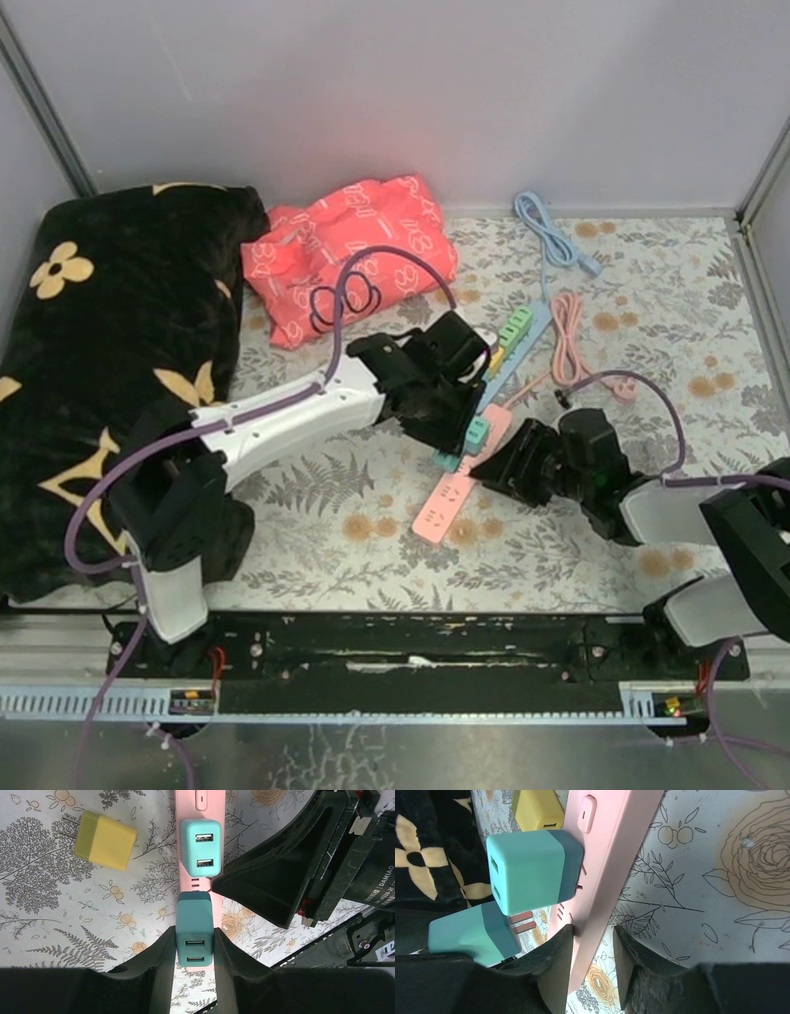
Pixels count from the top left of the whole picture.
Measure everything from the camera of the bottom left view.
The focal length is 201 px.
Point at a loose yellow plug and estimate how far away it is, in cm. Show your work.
Location: (106, 842)
Edges: (96, 863), (111, 819)
Size in pixels = √((111 − 96)² + (863 − 819)²) = 46 px
True size ≈ 4.1 cm
Depth = focal length × true size ÷ size in pixels = 201 × 4.1 ÷ 46 = 17.9 cm
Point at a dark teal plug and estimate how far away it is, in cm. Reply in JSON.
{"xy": [194, 930], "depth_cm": 12.8}
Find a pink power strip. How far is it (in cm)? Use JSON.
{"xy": [201, 799], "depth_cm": 17.0}
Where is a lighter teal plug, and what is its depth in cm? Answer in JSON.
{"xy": [200, 848], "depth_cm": 14.3}
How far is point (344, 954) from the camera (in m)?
0.333
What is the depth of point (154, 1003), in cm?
6.4
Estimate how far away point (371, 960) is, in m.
0.347
